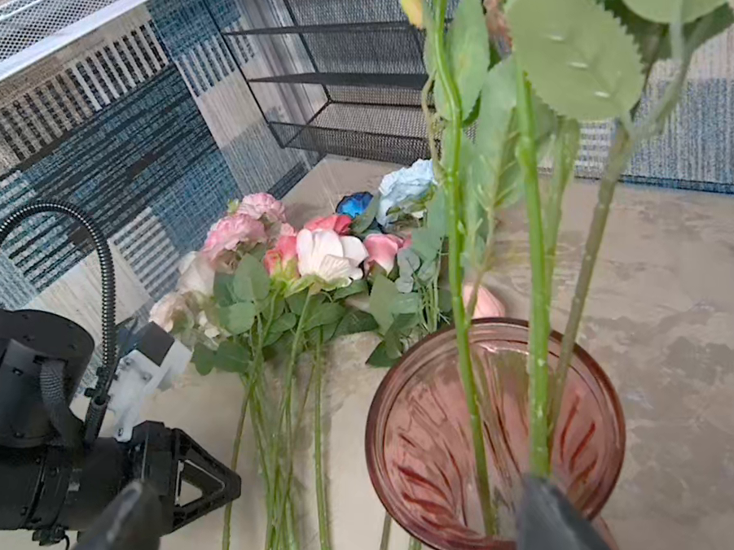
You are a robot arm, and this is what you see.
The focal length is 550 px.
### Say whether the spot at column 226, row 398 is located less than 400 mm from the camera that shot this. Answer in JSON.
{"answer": false}

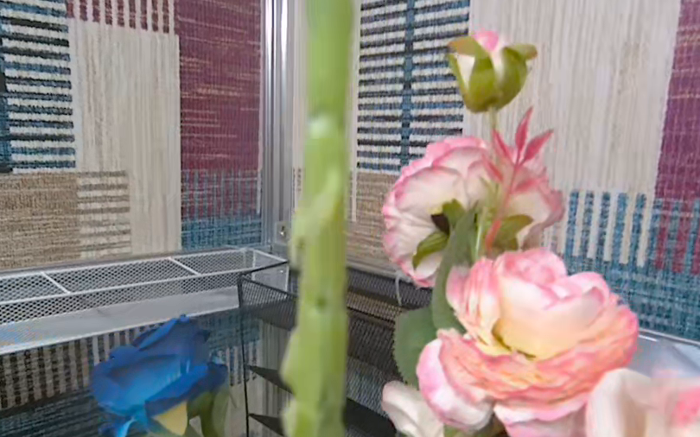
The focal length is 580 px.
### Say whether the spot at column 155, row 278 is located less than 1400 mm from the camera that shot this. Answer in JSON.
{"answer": true}

